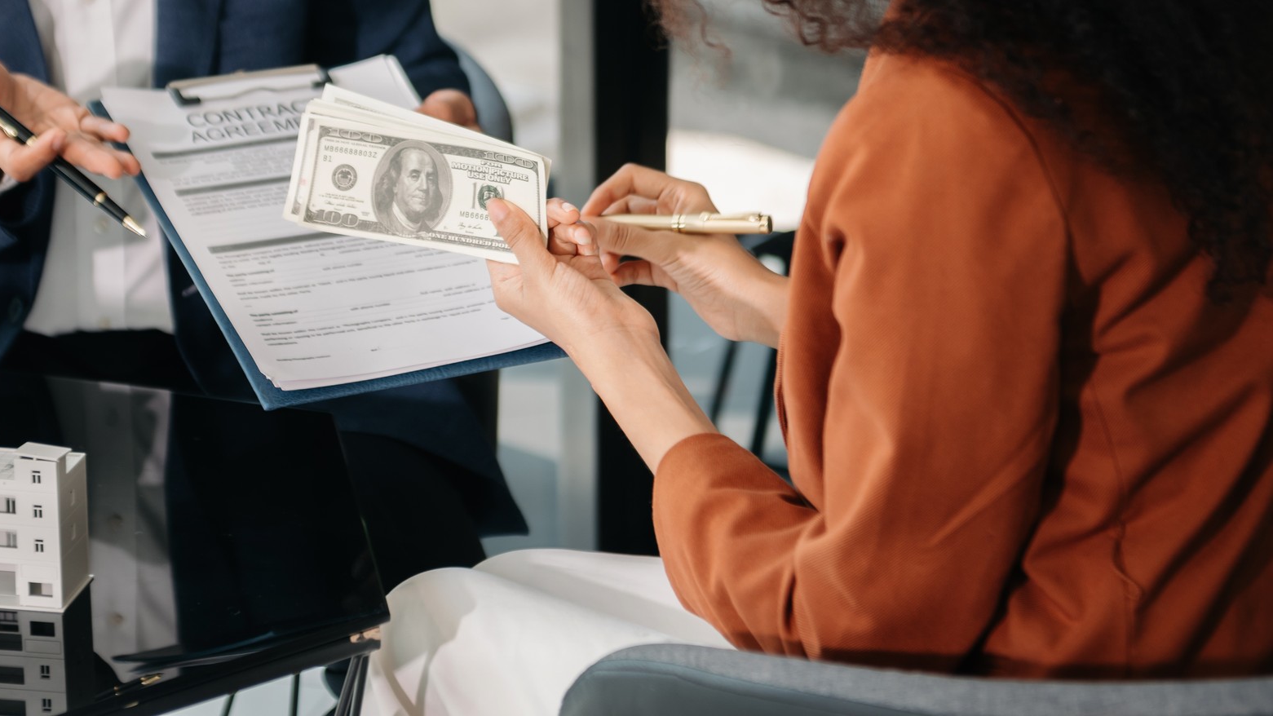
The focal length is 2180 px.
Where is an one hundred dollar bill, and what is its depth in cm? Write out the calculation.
Position in the image: (411, 183)
Edges: (298, 164), (542, 201)
Apparent size = sqrt((542 - 298)**2 + (201 - 164)**2) = 247 px
Real size ~ 15.1 cm
Depth = focal length * real size / apparent size = 2180 * 15.1 / 247 = 133.3 cm
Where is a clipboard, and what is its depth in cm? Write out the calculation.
Position in the image: (219, 314)
Edges: (168, 84), (403, 384)
Apparent size = sqrt((403 - 168)**2 + (384 - 84)**2) = 381 px
Real size ~ 23.0 cm
Depth = focal length * real size / apparent size = 2180 * 23.0 / 381 = 131.6 cm
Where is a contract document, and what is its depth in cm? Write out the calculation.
Position in the image: (293, 265)
Edges: (105, 90), (444, 375)
Apparent size = sqrt((444 - 105)**2 + (375 - 90)**2) = 443 px
Real size ~ 28.3 cm
Depth = focal length * real size / apparent size = 2180 * 28.3 / 443 = 139.3 cm
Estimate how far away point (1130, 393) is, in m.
1.040
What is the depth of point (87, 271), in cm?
162.6
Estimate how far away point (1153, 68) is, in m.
1.019
